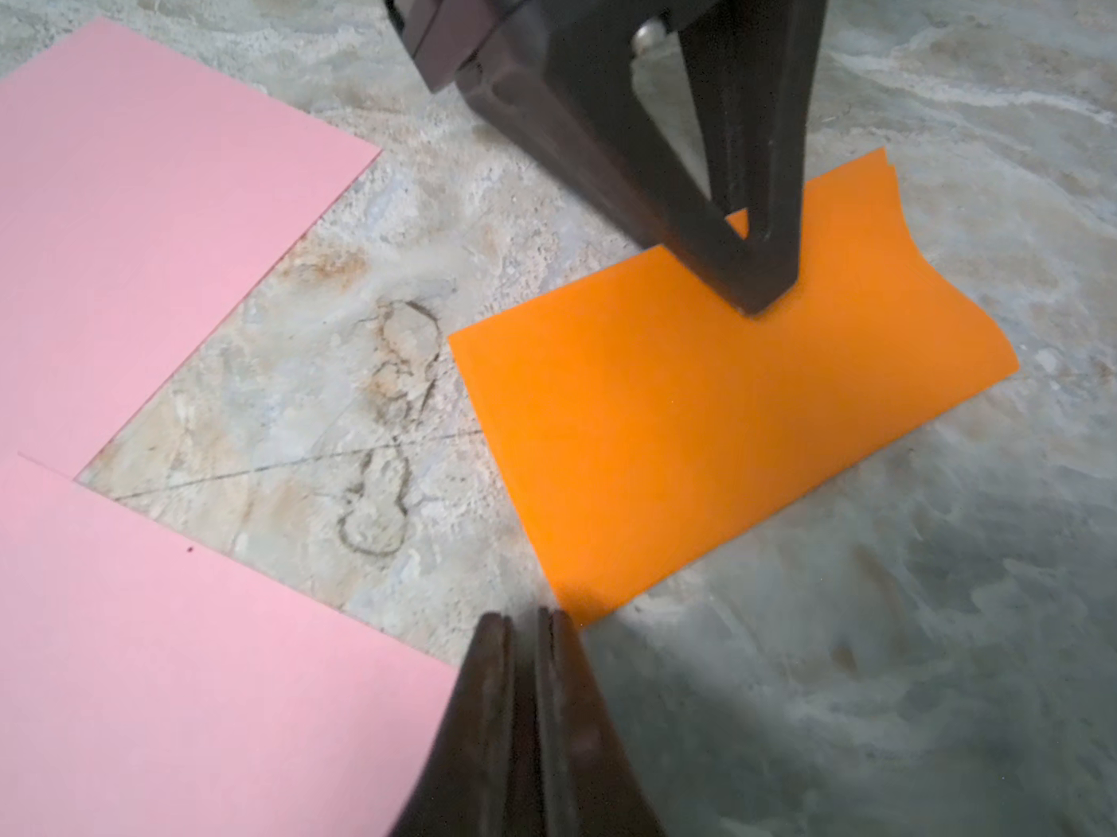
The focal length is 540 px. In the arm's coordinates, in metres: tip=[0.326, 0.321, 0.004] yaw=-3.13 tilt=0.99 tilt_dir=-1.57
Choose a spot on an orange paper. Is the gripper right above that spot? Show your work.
Orange paper: at (689, 421)
Spot straight below the gripper: (518, 659)
Offset right in the image ≈ 0.036 m
Offset up in the image ≈ 0.042 m
Image right, in the arm's axes = (cos(yaw), sin(yaw)) = (cos(-3.13), sin(-3.13)) = (-1.000, -0.012)
Image up, in the arm's axes = (-sin(yaw), cos(yaw)) = (0.012, -1.000)
Move = offset right × image right + offset up × image up = 0.036 × (-1.000, -0.012) + 0.042 × (0.012, -1.000) = (-0.035, -0.042) m
New position = tip + move = (0.326, 0.321) + (-0.035, -0.042) = (0.291, 0.279) m
Length of the move = √((-0.035)² + (-0.042)²) = 0.055 m
Lined up (within 0.02 m)? 0.055 ≥ 0.02, so no
